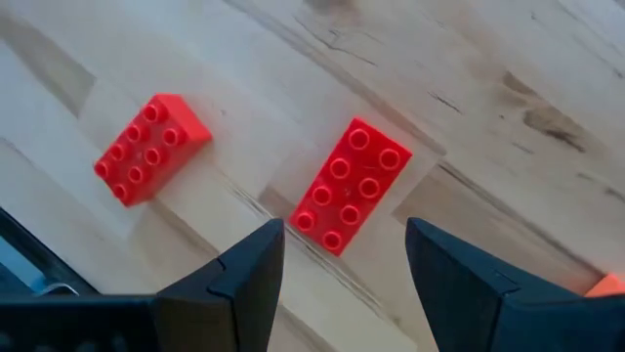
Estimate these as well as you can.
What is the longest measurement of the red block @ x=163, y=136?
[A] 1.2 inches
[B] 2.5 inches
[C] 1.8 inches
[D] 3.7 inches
[B]
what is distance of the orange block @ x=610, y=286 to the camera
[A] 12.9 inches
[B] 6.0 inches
[B]
